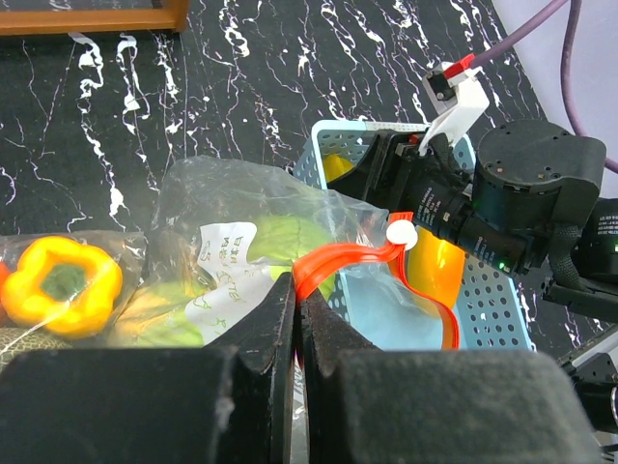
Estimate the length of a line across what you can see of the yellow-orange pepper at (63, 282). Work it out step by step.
True size ≈ 6.2 cm
Opposite edges: (50, 329), (75, 241)
Size in pixels = √((75 − 50)² + (329 − 241)²) = 91 px
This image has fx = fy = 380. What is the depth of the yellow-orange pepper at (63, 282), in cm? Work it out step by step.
Depth = focal length × true size / size in pixels = 380 × 6.2 / 91 = 25.9 cm
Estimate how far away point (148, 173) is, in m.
0.380
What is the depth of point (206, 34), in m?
0.451
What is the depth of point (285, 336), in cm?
8.8
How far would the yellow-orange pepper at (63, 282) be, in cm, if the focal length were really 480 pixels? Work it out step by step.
Depth = focal length × true size / size in pixels = 480 × 6.2 / 91 = 32.7 cm
